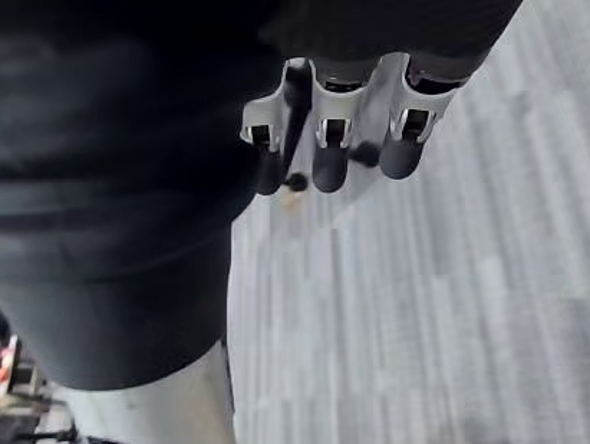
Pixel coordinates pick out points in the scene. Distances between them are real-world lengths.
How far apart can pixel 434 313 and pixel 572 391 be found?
0.27 m

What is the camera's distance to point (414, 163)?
17.9cm

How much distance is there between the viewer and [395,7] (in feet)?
0.22

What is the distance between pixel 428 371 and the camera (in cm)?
81.9

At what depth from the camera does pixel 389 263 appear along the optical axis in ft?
3.20

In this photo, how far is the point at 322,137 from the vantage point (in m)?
0.15

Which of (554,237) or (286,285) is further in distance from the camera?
(286,285)

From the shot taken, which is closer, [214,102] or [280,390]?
[214,102]

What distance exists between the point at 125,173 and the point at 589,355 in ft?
2.39

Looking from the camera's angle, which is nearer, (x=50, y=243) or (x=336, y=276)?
(x=50, y=243)

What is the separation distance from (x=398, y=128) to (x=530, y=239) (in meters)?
0.67

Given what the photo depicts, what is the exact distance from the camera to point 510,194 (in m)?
0.78

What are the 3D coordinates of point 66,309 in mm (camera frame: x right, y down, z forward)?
(-30, 11, 54)

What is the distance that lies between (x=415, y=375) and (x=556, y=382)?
261 mm

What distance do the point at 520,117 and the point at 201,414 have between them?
0.85 metres

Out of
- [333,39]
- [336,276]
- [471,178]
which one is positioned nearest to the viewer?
[333,39]

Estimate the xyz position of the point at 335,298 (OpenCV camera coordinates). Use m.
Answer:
(0.105, 0.197, 1.108)

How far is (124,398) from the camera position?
65 mm

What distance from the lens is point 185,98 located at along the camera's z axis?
46 mm

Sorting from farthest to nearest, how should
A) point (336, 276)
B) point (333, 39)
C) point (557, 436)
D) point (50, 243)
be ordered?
point (336, 276) → point (557, 436) → point (333, 39) → point (50, 243)

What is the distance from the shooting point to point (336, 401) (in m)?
1.01

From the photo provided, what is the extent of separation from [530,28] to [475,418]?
0.69m

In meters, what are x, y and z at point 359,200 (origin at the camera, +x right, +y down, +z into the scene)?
(0.164, -0.053, 1.121)
